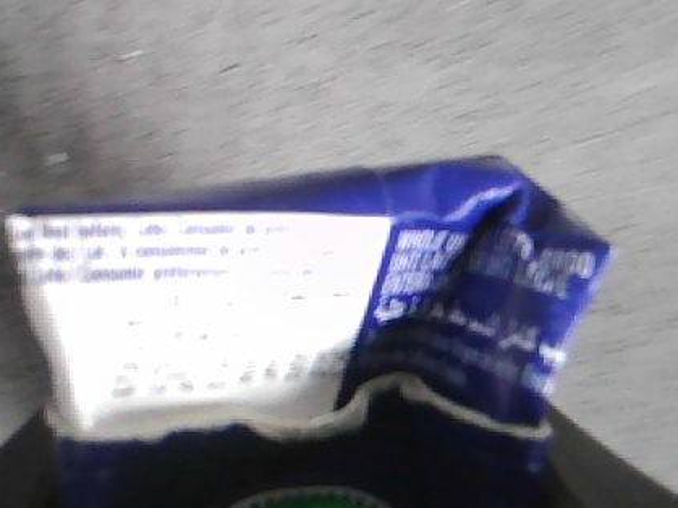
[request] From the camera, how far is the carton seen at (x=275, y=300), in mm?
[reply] The camera is 77 mm from the carton seen at (x=275, y=300).
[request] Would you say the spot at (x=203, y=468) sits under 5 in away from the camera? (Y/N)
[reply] Y
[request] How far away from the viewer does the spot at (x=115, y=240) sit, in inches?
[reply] Roughly 2.7 in.
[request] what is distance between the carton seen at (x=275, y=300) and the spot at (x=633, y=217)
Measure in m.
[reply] Roughly 0.292 m.
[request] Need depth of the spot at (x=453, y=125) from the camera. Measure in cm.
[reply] 32.9 cm.
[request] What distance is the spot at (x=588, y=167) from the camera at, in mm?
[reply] 338 mm or so.
